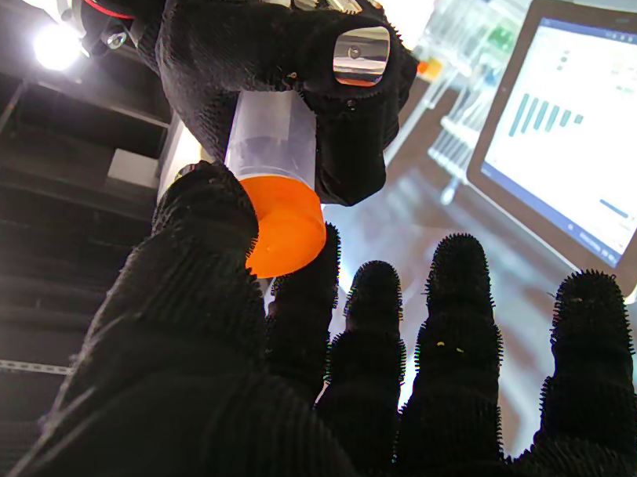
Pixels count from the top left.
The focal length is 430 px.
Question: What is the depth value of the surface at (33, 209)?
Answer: ~11.6 feet

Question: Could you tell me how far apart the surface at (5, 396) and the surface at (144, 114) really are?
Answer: ~10.6 feet

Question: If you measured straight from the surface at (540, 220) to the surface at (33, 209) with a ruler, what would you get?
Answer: ~12.7 feet

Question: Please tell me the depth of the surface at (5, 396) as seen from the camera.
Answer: ~7.8 feet

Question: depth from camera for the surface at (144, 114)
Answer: ~15.6 feet

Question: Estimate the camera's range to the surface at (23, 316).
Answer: ~9.5 feet

